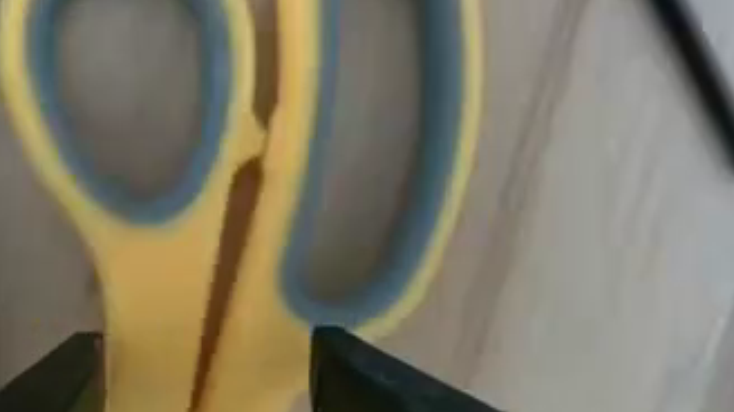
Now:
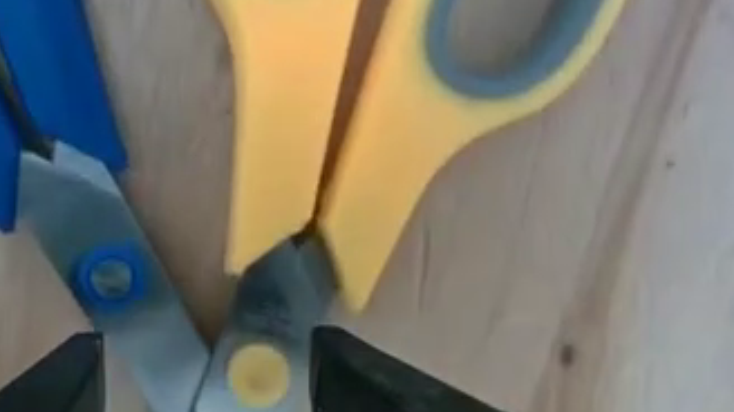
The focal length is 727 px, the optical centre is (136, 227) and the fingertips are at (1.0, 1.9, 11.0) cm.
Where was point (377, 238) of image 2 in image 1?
out of view
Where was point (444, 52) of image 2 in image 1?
[299, 283]
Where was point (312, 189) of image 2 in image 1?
out of view
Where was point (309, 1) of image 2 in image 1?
[172, 242]
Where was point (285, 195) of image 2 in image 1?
out of view
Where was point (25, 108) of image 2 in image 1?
out of view
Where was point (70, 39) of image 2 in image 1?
out of view
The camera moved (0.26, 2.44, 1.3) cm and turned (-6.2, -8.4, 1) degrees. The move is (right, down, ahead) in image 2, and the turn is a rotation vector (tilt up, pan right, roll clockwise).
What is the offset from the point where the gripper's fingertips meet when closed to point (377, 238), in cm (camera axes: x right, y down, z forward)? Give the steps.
In image 1: out of view, so can't triangulate
Depth by eye ≈ 10.6 cm
Right of the camera = (x - centre x) * depth / focal length = (377 - 136) * 10.6 / 727 = 3.5 cm
Down from the camera = (y - centre y) * depth / focal length = (238 - 227) * 10.6 / 727 = 0.2 cm
Offset = (right, down, depth) - fingertips = (3.5, 0.2, 10.6) - (1.0, 1.9, 11.0) = (2.5, -1.7, -0.4) cm
Would the fingertips close on that exact spot? maybe
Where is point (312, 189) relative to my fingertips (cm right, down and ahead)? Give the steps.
In image 1: out of view, so can't triangulate
Depth by eye ≈ 10.4 cm
Right of the camera = (x - centre x) * depth / focal length = (312 - 136) * 10.4 / 727 = 2.5 cm
Down from the camera = (y - centre y) * depth / focal length = (189 - 227) * 10.4 / 727 = -0.5 cm
Offset = (right, down, depth) - fingertips = (2.5, -0.5, 10.4) - (1.0, 1.9, 11.0) = (1.5, -2.4, -0.6) cm
Would the fingertips close on that exact spot? no
